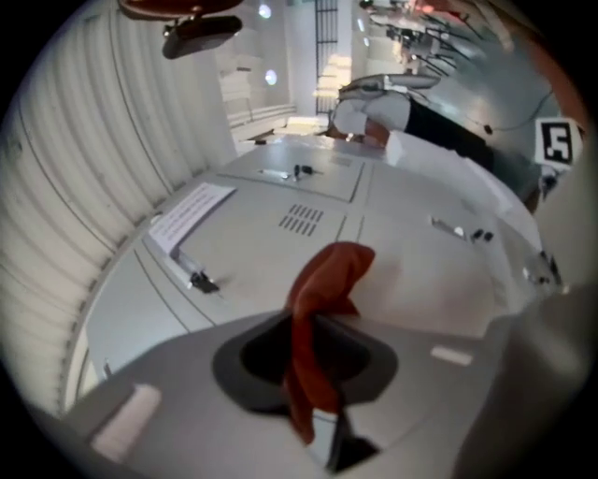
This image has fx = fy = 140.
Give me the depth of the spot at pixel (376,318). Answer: I'd say 143 millimeters.
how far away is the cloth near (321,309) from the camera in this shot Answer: Estimated at 97 millimeters.
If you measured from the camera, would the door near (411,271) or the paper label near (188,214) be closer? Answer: the door
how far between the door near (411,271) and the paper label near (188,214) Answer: Best guess: 456 millimeters.
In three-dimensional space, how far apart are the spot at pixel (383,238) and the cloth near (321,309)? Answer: About 180 millimeters, straight-line.
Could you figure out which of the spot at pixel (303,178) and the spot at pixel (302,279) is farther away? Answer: The spot at pixel (303,178) is the farther one.
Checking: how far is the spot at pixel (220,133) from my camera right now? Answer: About 1015 millimeters from the camera.
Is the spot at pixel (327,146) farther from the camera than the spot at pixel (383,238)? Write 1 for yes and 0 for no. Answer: 1
